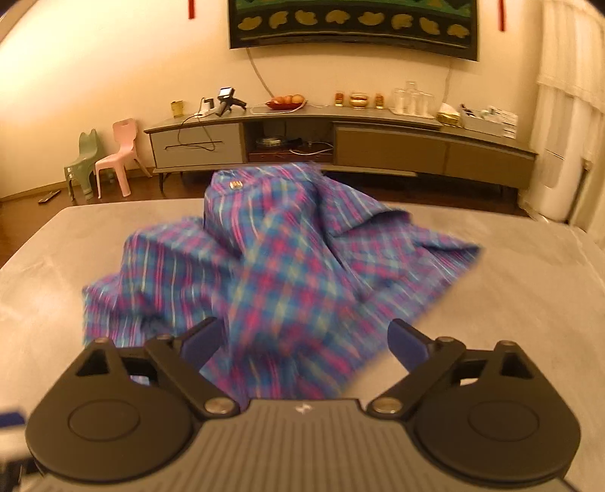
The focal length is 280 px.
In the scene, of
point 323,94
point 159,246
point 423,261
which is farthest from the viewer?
point 323,94

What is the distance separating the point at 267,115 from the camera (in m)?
1.247

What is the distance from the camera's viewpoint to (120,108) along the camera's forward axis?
4.910 ft

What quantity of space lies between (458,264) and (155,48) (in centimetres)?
203.1

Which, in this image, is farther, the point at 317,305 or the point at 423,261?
the point at 423,261

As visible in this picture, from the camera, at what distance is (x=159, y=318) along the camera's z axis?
235 millimetres

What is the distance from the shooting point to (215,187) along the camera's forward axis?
10.51 inches

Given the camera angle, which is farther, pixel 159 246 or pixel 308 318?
pixel 159 246

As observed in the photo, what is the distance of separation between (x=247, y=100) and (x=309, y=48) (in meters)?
0.487

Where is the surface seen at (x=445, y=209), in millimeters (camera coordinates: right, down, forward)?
(245, -91, 447)

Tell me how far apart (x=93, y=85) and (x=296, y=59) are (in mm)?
1579

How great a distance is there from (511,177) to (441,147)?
17.94 inches

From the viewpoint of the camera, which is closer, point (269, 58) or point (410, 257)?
point (410, 257)

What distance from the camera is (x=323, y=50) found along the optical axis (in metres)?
1.232

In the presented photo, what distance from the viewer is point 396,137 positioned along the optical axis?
1185 millimetres

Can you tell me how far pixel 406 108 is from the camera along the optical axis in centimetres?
126.9

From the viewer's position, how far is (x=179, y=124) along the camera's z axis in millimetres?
1273

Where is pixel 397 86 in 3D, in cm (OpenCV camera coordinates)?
(51.0, -97.5, 130.2)

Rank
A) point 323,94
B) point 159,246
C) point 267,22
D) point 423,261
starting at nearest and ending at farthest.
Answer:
point 159,246, point 423,261, point 267,22, point 323,94

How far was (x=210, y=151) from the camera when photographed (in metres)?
1.358

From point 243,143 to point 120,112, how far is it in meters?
1.162

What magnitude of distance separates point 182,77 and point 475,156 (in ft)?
5.776

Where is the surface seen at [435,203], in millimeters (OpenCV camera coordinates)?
(658, -296, 1319)
